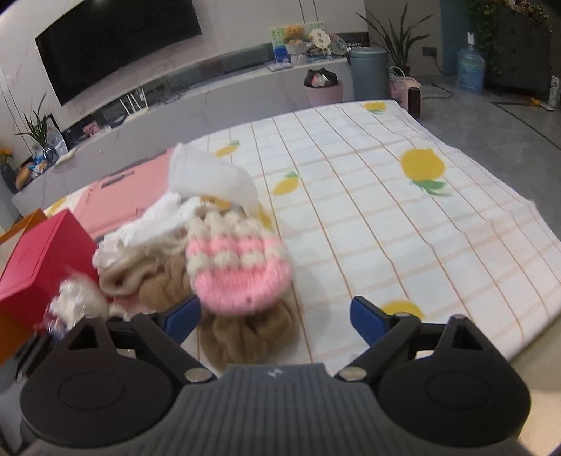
(1) i need the depth for the white folded cloth at pixel (210, 179)
(Unit: feet)
Solution: The white folded cloth at pixel (210, 179) lies at roughly 0.9 feet from the camera.
(2) Depth order question: does the checked sheet at pixel (385, 218) come after the spot at pixel (104, 94) going away from the camera? Answer yes or no.
Solution: No.
(3) Find how much deeper the spot at pixel (466, 88) is than the spot at pixel (131, 54) in this image. (Unit: feet)
Solution: The range offset of the spot at pixel (466, 88) beyond the spot at pixel (131, 54) is 1.0 feet.
(4) How far does the camera sit from the spot at pixel (199, 100)? (Unit: feet)
Solution: The camera depth at the spot at pixel (199, 100) is 4.6 feet.
